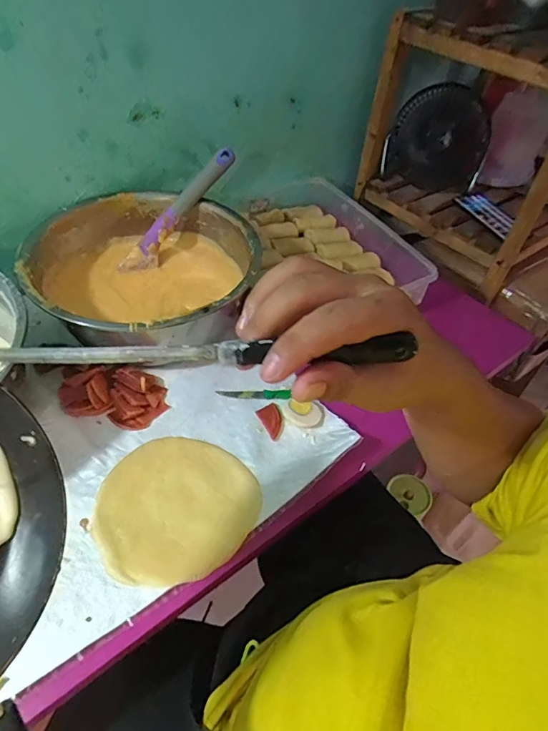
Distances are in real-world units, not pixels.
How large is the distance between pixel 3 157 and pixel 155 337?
1.003 ft

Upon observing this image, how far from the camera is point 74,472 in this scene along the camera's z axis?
51.6 centimetres

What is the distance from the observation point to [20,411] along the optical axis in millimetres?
288

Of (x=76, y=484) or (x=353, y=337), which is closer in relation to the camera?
(x=353, y=337)

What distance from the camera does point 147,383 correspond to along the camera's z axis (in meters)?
0.588

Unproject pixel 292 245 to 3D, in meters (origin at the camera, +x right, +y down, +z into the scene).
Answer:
(0.034, -0.215, 0.811)

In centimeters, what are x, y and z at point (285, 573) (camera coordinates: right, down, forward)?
(1.2, 23.1, 50.3)

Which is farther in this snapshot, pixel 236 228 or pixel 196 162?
pixel 196 162

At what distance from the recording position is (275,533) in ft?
1.593

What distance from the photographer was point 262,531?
18.90 inches

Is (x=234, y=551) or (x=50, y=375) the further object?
(x=50, y=375)

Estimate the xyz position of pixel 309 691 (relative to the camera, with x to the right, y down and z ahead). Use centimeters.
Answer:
(2.4, 22.1, 30.6)

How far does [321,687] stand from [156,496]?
264 mm

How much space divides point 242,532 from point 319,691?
193 mm

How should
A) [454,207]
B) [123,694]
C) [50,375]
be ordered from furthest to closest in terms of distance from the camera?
[454,207] → [50,375] → [123,694]

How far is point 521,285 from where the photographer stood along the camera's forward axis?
2.837 ft

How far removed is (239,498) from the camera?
506 mm

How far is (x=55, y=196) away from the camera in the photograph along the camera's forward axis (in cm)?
65.3

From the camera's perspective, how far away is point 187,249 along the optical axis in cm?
72.9

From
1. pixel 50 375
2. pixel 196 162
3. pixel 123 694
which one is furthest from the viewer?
pixel 196 162

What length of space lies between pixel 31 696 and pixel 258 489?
266 millimetres

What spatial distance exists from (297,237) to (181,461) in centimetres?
48.4

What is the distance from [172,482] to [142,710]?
22.1 centimetres
